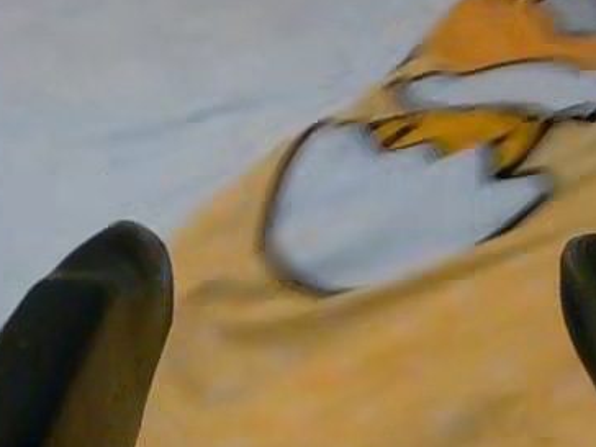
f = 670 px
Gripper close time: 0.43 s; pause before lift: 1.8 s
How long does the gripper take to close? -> 0.43 s
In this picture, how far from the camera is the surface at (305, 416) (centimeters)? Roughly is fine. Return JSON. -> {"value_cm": 26}
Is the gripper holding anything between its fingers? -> No, it appears to be open and empty.
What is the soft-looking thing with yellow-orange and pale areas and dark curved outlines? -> It looks like a piece of fabric with a cartoon-like print.
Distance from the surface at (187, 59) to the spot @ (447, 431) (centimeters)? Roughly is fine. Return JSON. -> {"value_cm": 39}
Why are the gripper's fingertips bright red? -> They aren't red; they're black.
